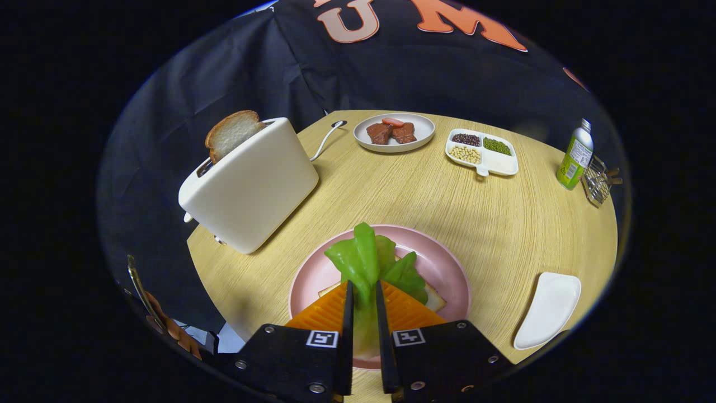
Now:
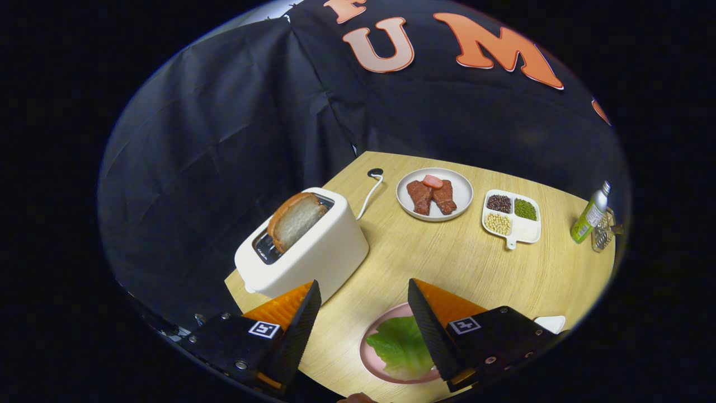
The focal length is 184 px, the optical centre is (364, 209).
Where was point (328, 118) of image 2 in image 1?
[301, 87]
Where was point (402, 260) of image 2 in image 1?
[354, 190]
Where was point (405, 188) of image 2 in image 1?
[365, 129]
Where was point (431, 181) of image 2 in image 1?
[391, 120]
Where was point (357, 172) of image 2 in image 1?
[322, 126]
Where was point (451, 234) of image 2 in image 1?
[410, 164]
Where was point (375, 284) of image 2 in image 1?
[321, 215]
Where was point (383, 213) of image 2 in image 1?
[340, 151]
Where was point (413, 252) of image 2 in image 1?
[366, 182]
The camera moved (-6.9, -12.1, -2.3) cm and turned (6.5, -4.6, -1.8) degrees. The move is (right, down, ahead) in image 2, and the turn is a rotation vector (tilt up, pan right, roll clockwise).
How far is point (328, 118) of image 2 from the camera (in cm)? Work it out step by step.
Match in image 1: (301, 87)
Lens distortion: too large to triangulate
Estimated depth ~ 89.7 cm
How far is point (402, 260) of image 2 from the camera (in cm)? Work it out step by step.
Match in image 1: (354, 190)
Lens distortion: too large to triangulate
Estimated depth ~ 35.4 cm
